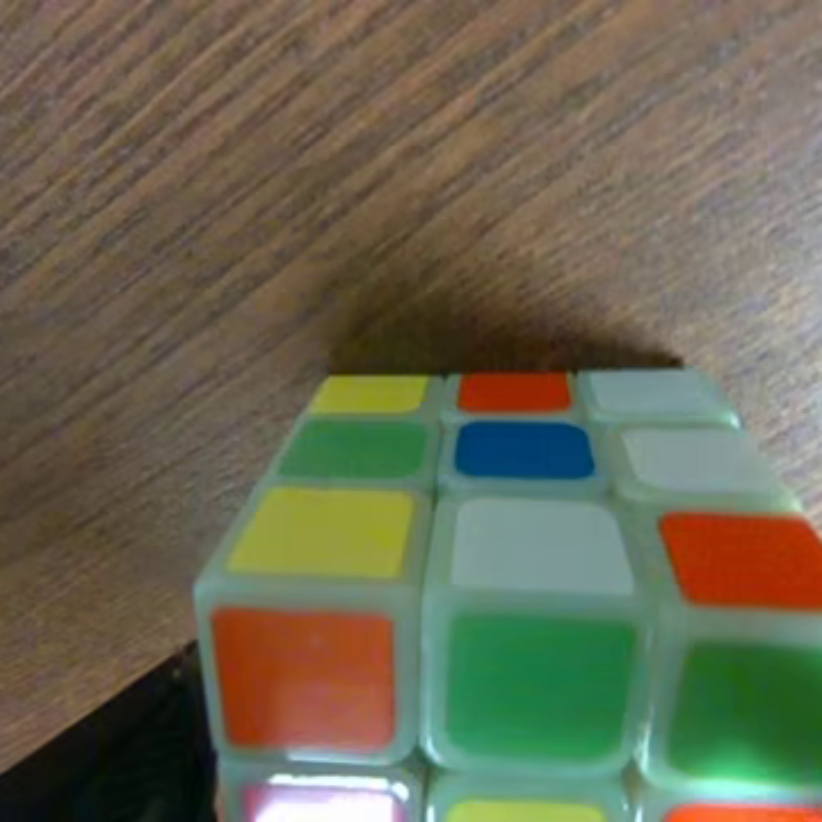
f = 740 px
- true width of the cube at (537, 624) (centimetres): 2
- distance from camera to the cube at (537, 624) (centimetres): 6
